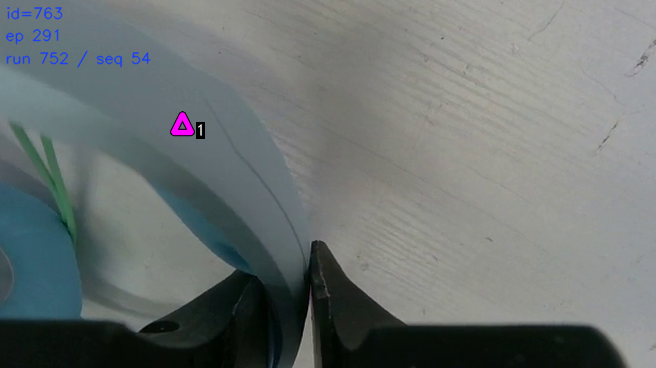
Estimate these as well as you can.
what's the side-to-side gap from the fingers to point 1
0.7 inches to the left

